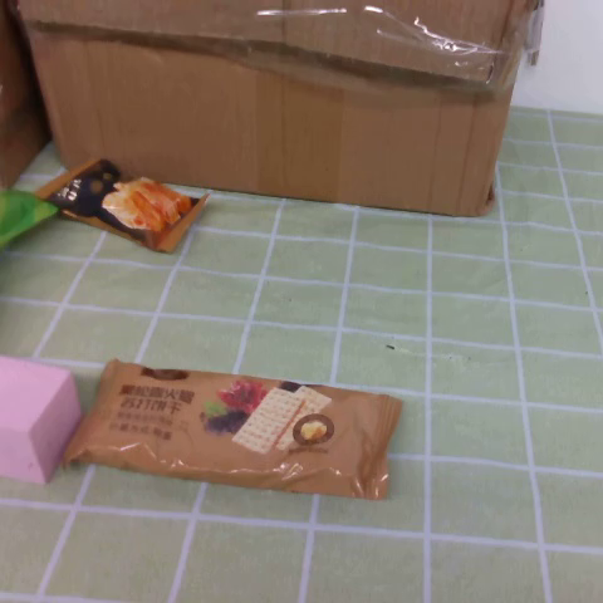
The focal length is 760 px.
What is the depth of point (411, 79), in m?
0.429
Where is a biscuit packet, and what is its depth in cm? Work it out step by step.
Location: (219, 427)
Opposite edges: (90, 412), (387, 449)
Apparent span = √((387 - 90)² + (449 - 412)²) = 299 px
Physical span ≈ 12.8 cm
Depth = focal length × physical span / apparent span = 760 × 12.8 / 299 = 32.5 cm
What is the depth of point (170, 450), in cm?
31.9
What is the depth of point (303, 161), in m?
0.474
